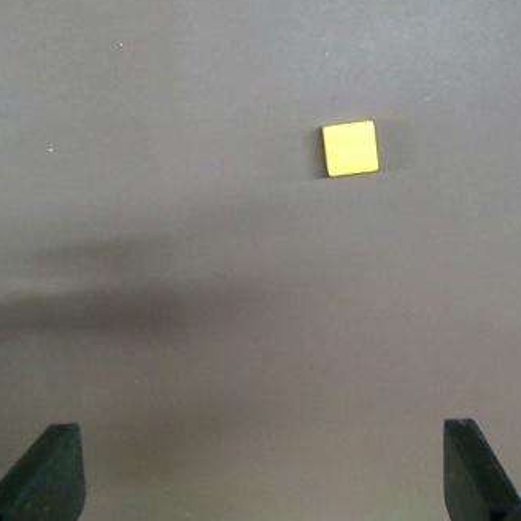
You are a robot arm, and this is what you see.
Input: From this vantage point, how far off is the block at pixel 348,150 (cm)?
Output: about 63.2cm
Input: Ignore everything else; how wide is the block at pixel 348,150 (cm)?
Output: about 5.7cm
